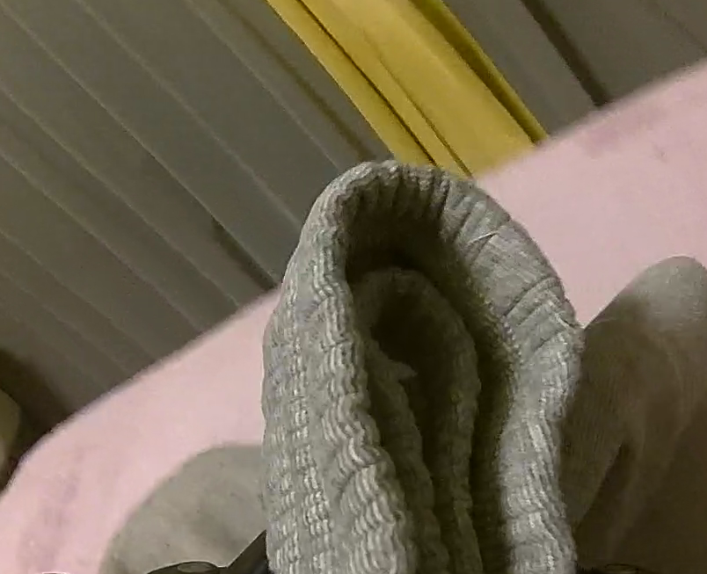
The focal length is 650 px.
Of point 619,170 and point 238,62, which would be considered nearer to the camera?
point 619,170

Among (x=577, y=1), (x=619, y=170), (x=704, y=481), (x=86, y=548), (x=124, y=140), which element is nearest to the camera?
(x=704, y=481)

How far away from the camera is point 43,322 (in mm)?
1585

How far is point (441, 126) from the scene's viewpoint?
43.58 inches

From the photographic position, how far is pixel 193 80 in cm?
113.1

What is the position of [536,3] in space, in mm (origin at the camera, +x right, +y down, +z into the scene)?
(283, -467, 972)

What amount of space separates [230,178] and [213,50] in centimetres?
26.4

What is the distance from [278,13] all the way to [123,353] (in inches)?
38.49

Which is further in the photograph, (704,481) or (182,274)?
(182,274)

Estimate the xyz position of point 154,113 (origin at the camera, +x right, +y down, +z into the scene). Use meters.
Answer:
(-0.375, -0.333, 1.183)

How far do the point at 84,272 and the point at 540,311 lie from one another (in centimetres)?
150.3

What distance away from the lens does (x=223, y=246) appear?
137.2 centimetres

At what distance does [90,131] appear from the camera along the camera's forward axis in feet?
3.981

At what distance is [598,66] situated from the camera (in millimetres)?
1027

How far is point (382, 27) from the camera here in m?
1.011

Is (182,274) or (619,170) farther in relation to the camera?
(182,274)

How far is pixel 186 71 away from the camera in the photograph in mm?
1122

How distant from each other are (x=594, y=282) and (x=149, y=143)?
3.475 feet

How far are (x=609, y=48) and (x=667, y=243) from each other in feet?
2.668

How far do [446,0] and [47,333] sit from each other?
127.2cm

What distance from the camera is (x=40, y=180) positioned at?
4.256 feet

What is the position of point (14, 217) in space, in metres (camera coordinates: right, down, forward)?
(-0.773, -0.180, 1.371)

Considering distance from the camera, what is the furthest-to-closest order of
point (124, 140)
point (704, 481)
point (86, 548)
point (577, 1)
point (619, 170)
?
point (124, 140) > point (577, 1) > point (86, 548) > point (619, 170) > point (704, 481)
